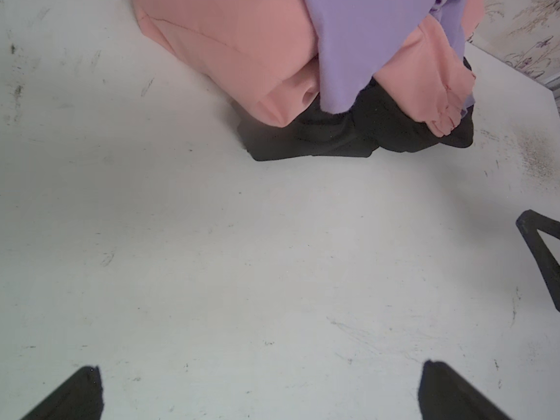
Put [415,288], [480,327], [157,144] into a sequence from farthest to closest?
1. [480,327]
2. [415,288]
3. [157,144]

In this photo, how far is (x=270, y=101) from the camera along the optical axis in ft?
0.78

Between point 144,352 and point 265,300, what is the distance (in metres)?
0.09

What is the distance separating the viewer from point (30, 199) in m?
0.18

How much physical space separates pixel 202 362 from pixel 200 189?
0.361 ft

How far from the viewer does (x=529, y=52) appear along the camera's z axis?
61.8 centimetres

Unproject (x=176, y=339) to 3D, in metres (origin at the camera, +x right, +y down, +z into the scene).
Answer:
(-0.067, 0.077, 0.210)

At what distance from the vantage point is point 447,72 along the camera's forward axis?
33.1 cm

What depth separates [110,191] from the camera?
0.21 meters

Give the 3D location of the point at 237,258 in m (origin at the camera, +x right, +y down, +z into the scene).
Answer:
(-0.032, 0.033, 0.243)

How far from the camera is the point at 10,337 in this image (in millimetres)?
169

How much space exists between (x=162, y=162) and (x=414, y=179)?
272 millimetres

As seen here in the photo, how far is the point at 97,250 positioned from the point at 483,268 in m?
0.40

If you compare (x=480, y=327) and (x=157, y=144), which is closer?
(x=157, y=144)

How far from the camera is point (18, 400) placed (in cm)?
16.6

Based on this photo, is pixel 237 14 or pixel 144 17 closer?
pixel 237 14

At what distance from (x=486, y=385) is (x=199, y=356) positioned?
1.009 ft

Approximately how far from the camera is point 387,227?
0.33 metres

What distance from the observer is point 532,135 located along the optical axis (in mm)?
559

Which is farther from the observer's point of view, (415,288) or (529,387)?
(529,387)

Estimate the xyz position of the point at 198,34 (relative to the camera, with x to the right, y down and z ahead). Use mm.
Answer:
(-53, -107, 206)

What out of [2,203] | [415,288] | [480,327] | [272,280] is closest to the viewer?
[2,203]

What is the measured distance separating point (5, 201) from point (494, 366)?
0.46m
